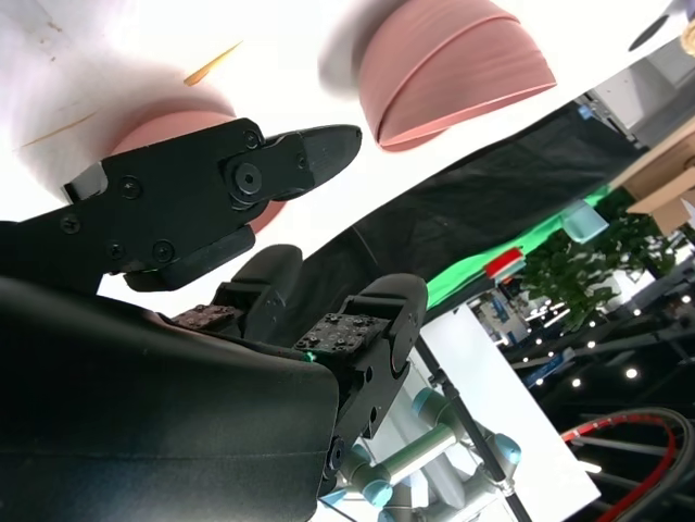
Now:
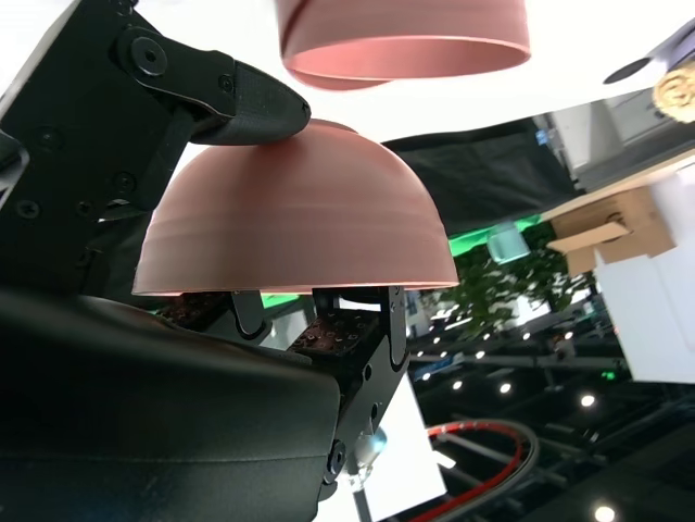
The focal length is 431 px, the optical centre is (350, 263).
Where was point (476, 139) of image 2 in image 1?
[520, 136]
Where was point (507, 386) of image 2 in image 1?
[633, 371]
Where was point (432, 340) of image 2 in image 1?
[535, 342]
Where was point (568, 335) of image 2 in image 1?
[686, 299]
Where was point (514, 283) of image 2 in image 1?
[604, 259]
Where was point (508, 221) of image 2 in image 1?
[577, 200]
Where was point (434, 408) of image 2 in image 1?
[560, 412]
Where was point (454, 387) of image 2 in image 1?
[574, 385]
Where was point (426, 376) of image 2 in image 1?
[539, 381]
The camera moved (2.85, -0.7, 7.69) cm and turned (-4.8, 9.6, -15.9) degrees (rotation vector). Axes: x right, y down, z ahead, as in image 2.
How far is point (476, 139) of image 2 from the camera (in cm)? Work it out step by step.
In image 1: (520, 136)
Lens distortion: small
Without the rotation = (520, 136) rotated by (4.8, -9.6, 15.9) degrees = (476, 145)
Shift in y = 145 - 139 = 6 px, too small to triangulate
Depth ≈ 104.3 cm
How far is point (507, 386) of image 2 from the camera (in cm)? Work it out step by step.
In image 1: (633, 371)
Lens distortion: small
Without the rotation = (633, 371) rotated by (4.8, -9.6, 15.9) degrees = (505, 383)
Shift in y = 383 - 386 = -3 px, too small to triangulate
Depth ≈ 500.3 cm
